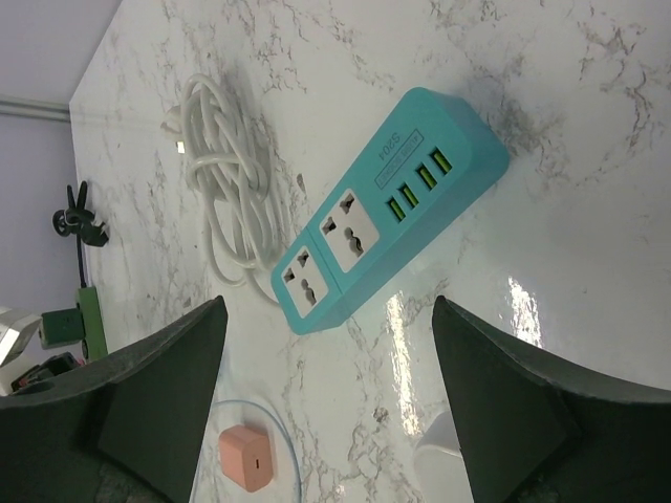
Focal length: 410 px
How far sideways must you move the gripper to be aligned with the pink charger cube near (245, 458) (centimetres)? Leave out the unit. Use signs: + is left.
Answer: +7.0
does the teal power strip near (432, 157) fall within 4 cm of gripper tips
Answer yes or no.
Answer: No
